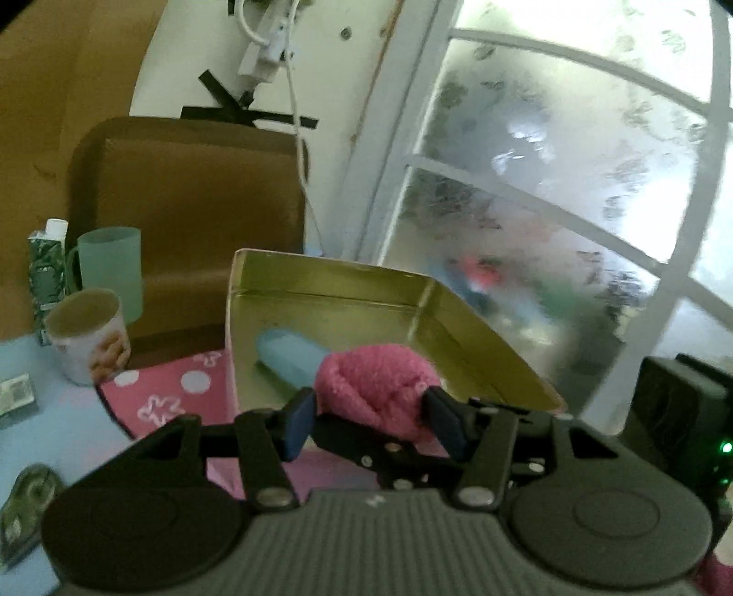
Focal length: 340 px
> Let me know the depth of point (223,413). I need it in millimetres.
247
> Which of the two, point (629,170) or point (427,158), is further from the camera?
point (427,158)
> Is point (387,40) nearer the camera than point (192,437) is? Write 1 for yes and 0 for no.
0
> What's the depth of point (263,278) in this frame? I need it in millimetres.
425
